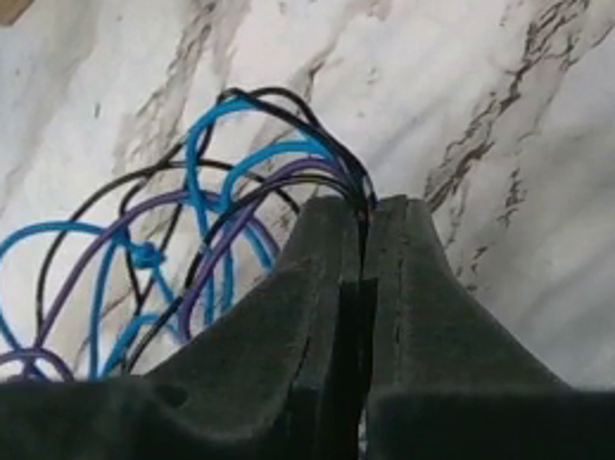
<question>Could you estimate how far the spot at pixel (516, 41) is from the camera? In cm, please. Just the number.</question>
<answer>19.8</answer>
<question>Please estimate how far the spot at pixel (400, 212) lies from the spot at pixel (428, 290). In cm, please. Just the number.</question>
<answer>3.3</answer>
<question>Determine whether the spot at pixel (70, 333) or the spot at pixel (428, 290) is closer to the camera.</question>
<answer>spot at pixel (428, 290)</answer>
